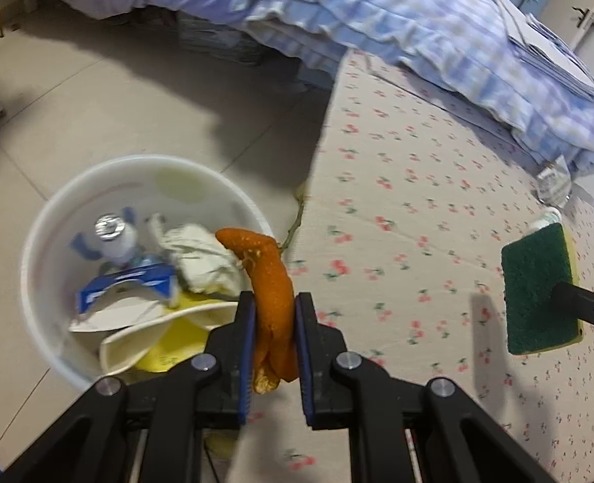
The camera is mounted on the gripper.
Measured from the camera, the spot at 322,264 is 215 millimetres away.
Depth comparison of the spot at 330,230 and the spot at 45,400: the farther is the spot at 45,400.
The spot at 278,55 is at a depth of 899 millimetres.
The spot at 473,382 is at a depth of 204 millimetres.
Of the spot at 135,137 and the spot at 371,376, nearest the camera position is the spot at 371,376.
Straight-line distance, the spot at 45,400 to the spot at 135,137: 560 millimetres.
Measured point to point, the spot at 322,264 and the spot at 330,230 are 29 millimetres apart.
